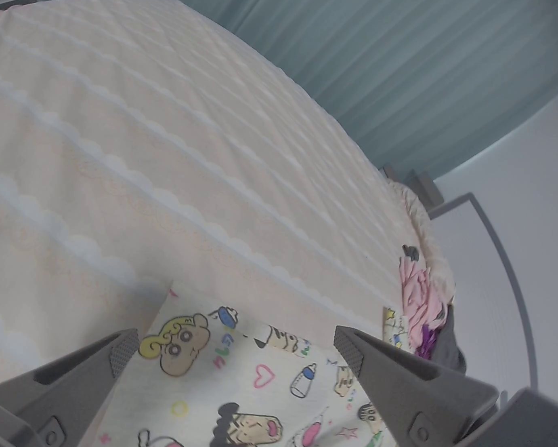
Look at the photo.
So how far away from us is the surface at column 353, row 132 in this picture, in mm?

1330 mm

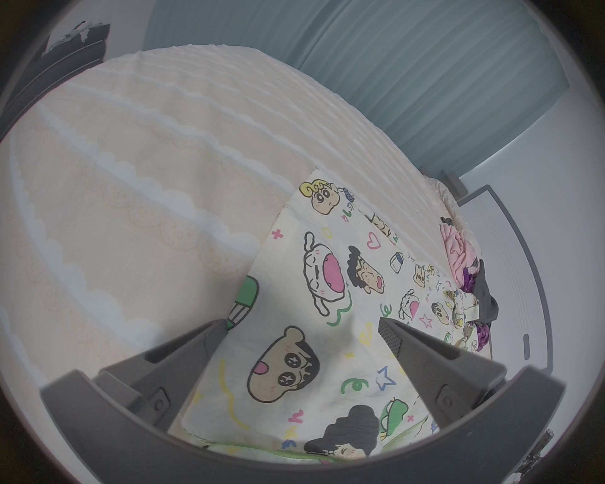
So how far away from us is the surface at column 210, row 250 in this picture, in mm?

93 mm

